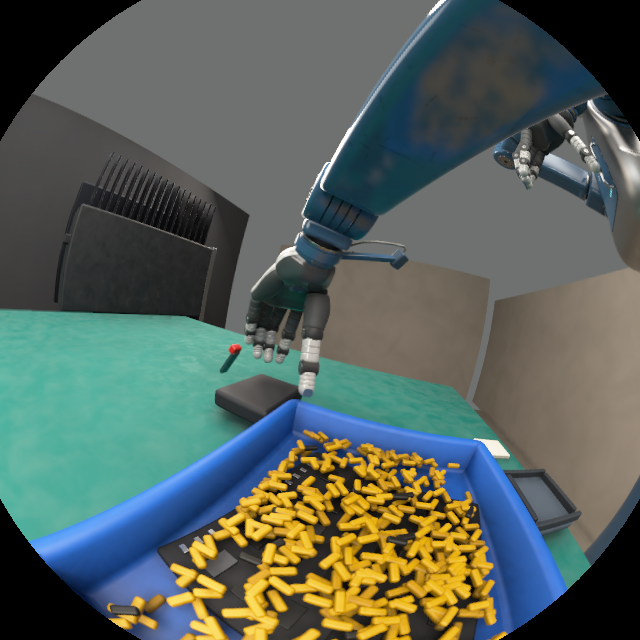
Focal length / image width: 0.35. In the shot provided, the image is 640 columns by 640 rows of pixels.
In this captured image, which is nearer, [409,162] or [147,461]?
[409,162]

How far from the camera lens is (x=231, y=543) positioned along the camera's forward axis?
0.091 m

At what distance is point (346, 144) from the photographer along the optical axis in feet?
0.386

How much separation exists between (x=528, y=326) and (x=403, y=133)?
2.747 meters

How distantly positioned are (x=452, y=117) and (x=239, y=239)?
239.9cm

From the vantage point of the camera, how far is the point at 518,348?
180.1 centimetres

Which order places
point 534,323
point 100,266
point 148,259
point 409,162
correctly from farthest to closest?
1. point 534,323
2. point 148,259
3. point 100,266
4. point 409,162

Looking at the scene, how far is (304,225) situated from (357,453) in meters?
0.304

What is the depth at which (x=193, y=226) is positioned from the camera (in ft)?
3.705

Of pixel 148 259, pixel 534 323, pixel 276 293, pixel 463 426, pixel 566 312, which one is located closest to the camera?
pixel 276 293

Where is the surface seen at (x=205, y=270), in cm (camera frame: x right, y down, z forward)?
(-72.5, -31.3, 124.7)

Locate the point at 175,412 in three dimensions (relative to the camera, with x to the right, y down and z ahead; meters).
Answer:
(-0.220, 0.141, 0.266)

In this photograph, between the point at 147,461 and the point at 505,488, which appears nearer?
the point at 505,488

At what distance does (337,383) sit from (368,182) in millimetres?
536

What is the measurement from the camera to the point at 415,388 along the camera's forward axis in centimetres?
66.6

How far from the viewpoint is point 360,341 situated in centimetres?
324.3

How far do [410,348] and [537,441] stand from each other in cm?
216.7

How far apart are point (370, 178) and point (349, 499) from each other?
0.268 metres

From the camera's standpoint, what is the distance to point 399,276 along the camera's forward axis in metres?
3.076

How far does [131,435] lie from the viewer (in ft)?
0.575

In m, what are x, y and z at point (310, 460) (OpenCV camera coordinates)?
(-0.010, 0.151, 0.204)

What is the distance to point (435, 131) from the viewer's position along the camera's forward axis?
0.250 ft

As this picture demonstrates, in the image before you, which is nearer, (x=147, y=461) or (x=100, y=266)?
(x=147, y=461)
